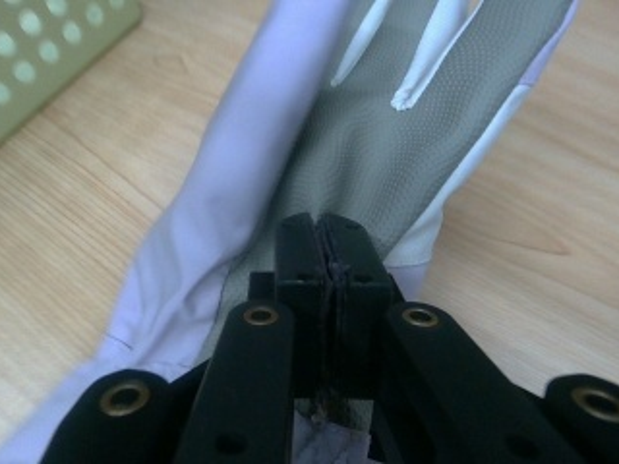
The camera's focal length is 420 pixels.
From the lens, the spot at pixel column 113, row 254 is about 16.7 cm away.
Between the spot at pixel column 151, row 223 and the spot at pixel column 132, row 35, the object deeper in the scene is the spot at pixel column 132, row 35.
Taking depth into account, the spot at pixel column 308, row 261 and the spot at pixel column 194, row 107 are 14.6 cm apart.
Ranking the spot at pixel column 308, row 261 and the spot at pixel column 567, row 138 by depth, the farther comes out as the spot at pixel column 567, row 138.
The estimated distance from the spot at pixel column 132, row 35 to the spot at pixel column 567, row 138 is 22.2 cm.
A string stretched from the spot at pixel column 151, row 223 to the spot at pixel column 544, row 314 would measure 15.7 cm.
The range offset of the spot at pixel column 194, row 107 beyond the spot at pixel column 544, row 314 is 3.9 cm.
